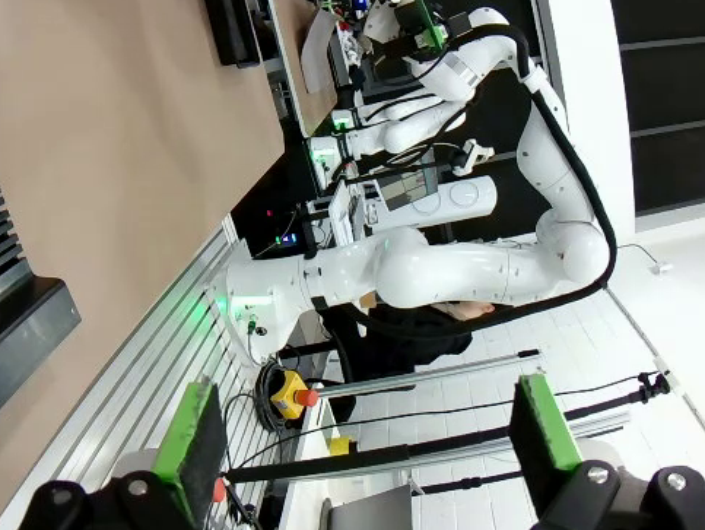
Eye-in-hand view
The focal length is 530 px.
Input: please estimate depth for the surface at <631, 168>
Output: 4.511m
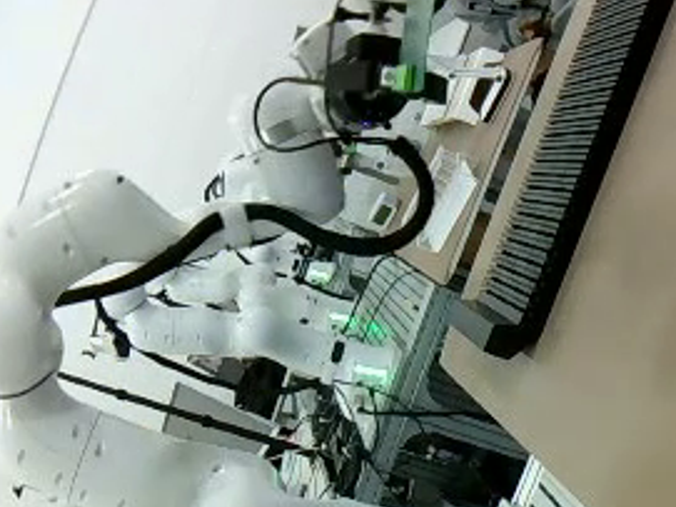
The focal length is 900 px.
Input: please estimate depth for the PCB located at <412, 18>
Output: 0.904m
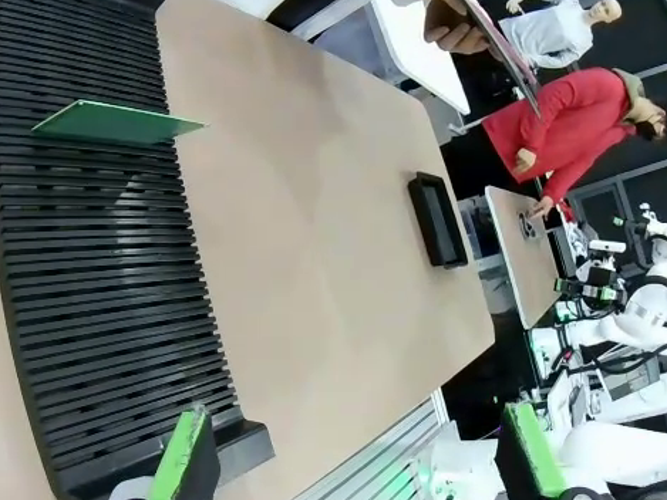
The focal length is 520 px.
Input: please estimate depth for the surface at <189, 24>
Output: 0.554m
